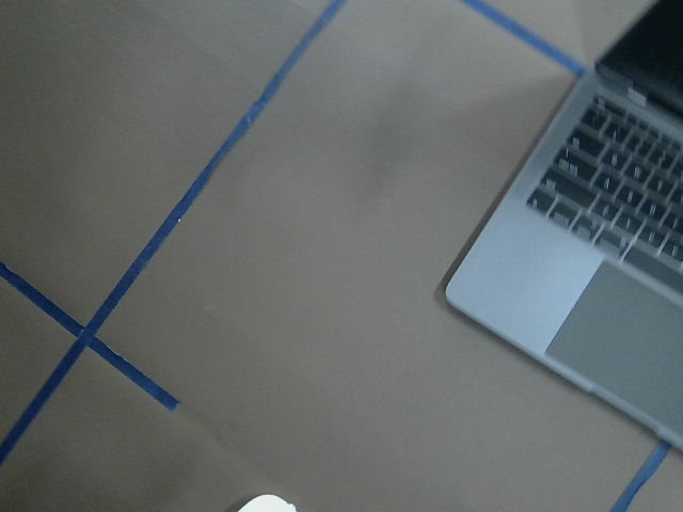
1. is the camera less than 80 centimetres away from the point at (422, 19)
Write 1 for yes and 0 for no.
1
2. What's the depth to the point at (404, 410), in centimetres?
37.8 centimetres
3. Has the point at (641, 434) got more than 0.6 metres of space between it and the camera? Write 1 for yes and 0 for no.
0
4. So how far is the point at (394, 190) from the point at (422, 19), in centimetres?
14.5 centimetres
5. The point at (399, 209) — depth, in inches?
15.5 inches
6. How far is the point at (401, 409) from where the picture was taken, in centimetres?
37.8 centimetres
